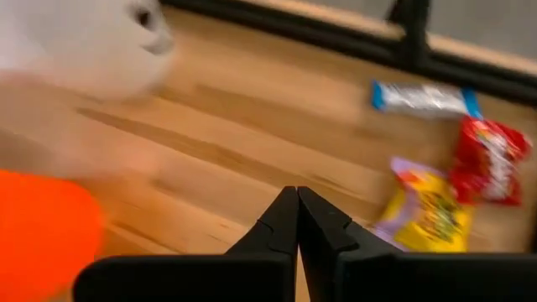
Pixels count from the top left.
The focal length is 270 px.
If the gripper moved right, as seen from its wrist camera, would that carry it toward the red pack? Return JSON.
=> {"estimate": "yes"}
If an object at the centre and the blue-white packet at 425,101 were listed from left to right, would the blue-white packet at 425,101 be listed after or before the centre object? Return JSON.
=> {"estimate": "after"}
